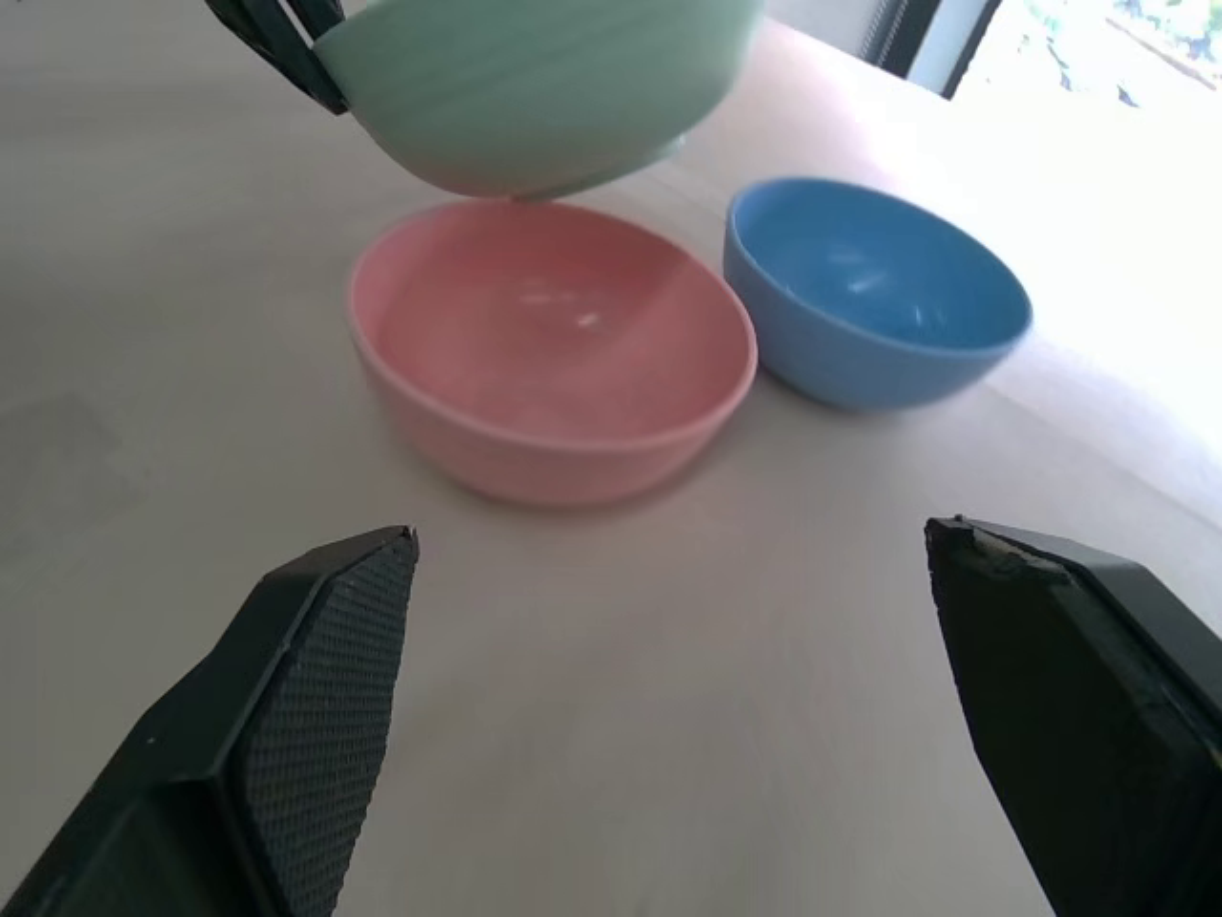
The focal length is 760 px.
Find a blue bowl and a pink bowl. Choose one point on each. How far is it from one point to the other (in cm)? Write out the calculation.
Blue bowl: at (881, 293), depth ~ 34.7 cm
Pink bowl: at (548, 354), depth ~ 28.6 cm
Offset across the image ~ 15.3 cm
Depth offset = 34.7 - 28.6 = 6.1 cm
Distance = sqrt(offset across the image**2 + depth offset**2) = sqrt(15.3**2 + 6.1**2) = 16.5 cm
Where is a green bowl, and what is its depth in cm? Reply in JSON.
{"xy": [537, 88], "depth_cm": 18.7}
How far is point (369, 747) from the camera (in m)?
0.081
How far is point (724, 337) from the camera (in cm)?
27.1
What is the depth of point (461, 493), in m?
0.242
